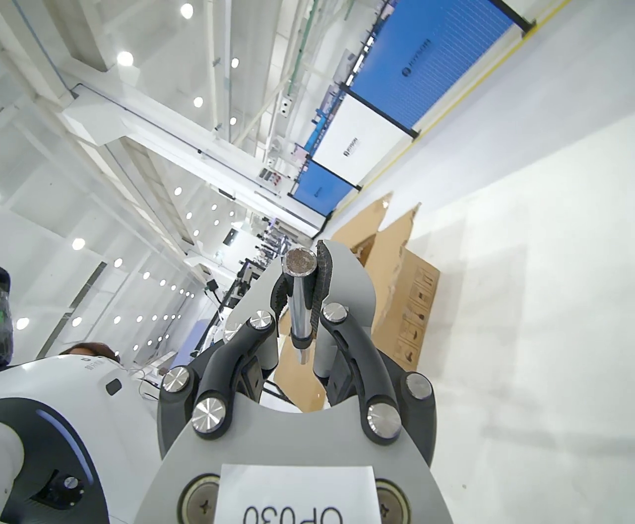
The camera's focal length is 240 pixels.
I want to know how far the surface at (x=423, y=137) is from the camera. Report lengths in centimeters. 269.9 centimeters
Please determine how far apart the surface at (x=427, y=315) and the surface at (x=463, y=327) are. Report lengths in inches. 3.1 inches
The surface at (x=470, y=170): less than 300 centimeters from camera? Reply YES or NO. YES
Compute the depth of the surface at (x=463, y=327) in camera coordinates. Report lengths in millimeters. 380 millimeters
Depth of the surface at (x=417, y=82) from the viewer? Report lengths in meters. 2.501 meters
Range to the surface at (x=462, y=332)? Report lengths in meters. 0.375 meters
